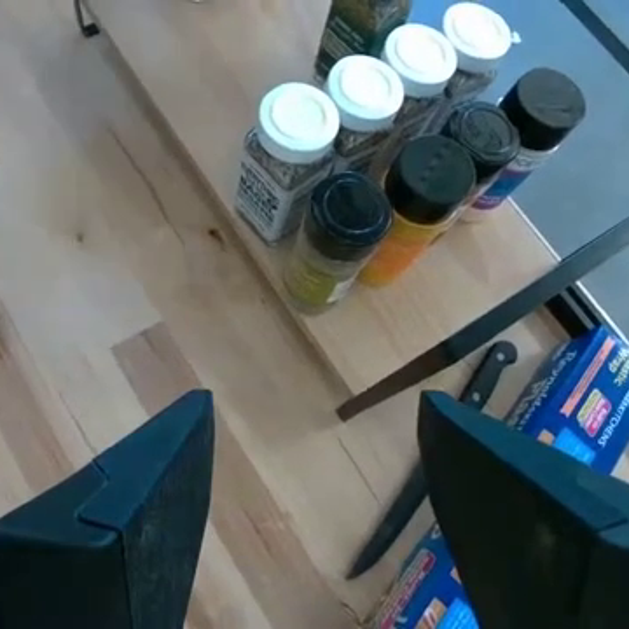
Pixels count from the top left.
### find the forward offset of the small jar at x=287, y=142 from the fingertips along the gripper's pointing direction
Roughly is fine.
22 cm

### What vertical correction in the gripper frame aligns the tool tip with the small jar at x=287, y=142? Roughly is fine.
4 cm up

